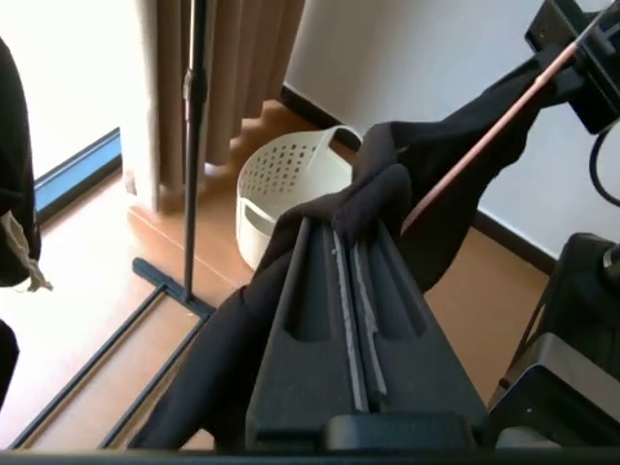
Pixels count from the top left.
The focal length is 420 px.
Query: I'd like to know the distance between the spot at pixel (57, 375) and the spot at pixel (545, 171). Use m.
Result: 1.64 metres
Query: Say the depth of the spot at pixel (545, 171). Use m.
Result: 1.44 metres
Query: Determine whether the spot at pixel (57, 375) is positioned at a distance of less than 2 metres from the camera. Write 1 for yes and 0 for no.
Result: 1
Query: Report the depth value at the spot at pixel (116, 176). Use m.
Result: 1.50 metres
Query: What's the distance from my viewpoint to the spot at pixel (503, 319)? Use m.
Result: 1.51 metres
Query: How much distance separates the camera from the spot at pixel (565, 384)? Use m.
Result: 0.48 metres
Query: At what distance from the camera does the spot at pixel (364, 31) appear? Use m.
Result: 1.50 metres
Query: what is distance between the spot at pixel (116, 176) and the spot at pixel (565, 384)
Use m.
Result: 1.47 metres
